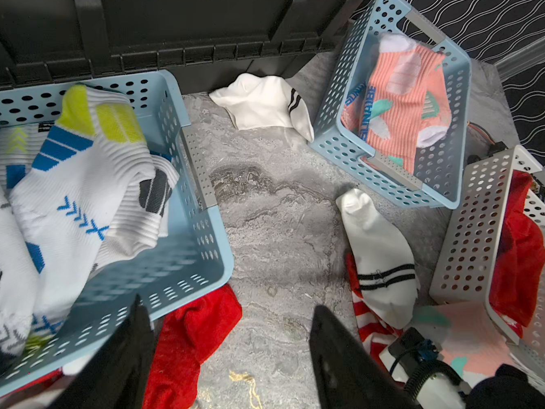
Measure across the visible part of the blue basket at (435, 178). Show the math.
Physical size: about 29.8 cm
Edges: (376, 191), (436, 28)
Size in the image = sqrt((436 - 376)^2 + (191 - 28)^2) = 174 px
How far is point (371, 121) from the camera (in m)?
0.41
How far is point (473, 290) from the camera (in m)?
0.36
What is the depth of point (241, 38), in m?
0.28
